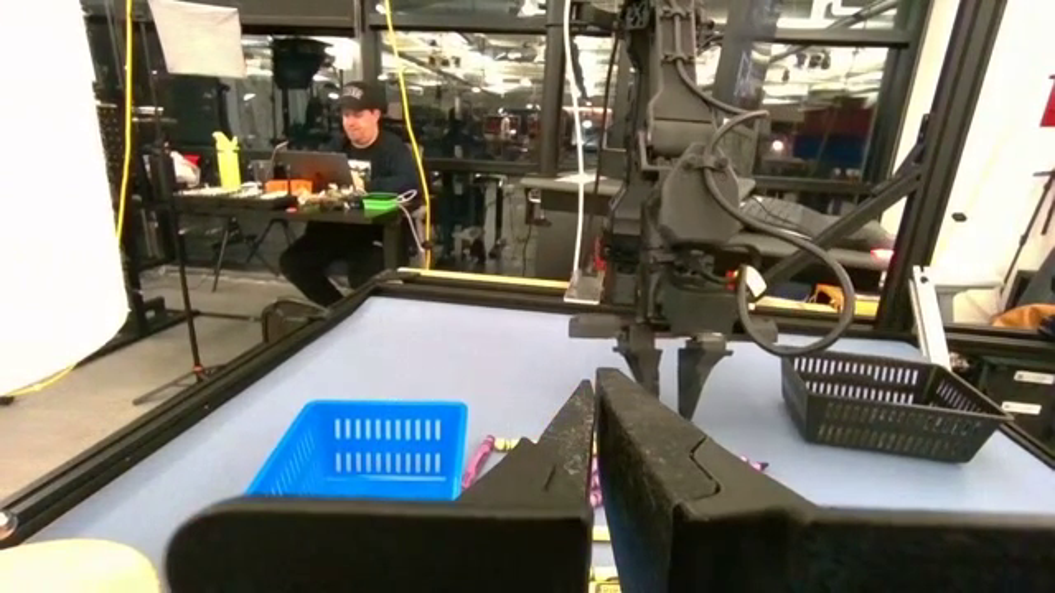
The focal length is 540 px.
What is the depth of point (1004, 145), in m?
2.515
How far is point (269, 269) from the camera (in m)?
3.329
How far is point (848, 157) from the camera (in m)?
3.291
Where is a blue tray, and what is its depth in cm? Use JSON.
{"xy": [365, 450], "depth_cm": 38.1}
